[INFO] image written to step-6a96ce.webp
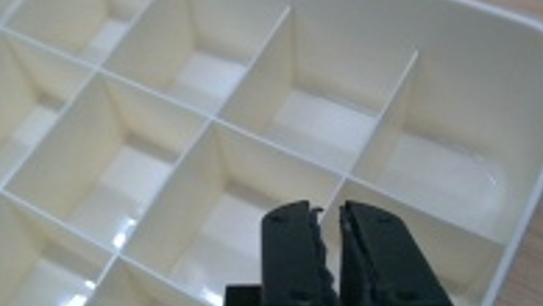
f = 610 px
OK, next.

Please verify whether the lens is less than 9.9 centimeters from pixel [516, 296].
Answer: nope
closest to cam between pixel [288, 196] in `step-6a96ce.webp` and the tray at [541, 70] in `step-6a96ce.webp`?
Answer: the tray at [541, 70] in `step-6a96ce.webp`
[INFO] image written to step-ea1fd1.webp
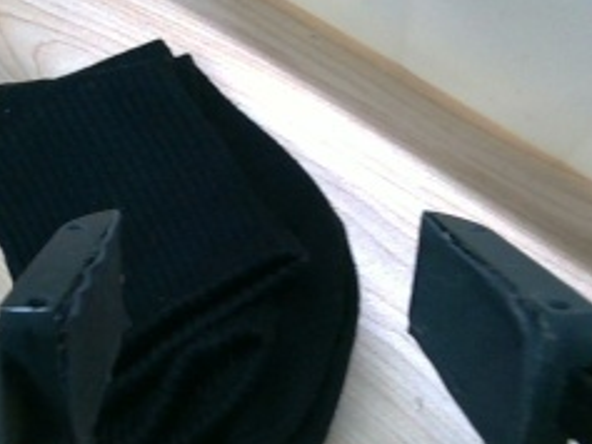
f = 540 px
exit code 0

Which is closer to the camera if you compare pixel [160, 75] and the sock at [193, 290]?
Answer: the sock at [193, 290]
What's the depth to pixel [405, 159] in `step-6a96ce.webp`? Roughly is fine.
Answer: 27 centimeters
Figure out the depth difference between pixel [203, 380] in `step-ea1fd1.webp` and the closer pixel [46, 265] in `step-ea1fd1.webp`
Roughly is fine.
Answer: 6 centimeters
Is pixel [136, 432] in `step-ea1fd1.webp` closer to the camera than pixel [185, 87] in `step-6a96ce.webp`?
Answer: yep
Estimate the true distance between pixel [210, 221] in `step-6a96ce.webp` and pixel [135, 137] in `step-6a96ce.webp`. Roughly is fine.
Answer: 6 centimeters
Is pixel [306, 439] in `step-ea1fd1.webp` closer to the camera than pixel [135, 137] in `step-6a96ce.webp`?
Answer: yep
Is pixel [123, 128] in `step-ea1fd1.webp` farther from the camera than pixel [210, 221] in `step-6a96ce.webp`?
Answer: nope
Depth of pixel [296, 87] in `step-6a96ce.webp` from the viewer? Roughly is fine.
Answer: 29 centimeters
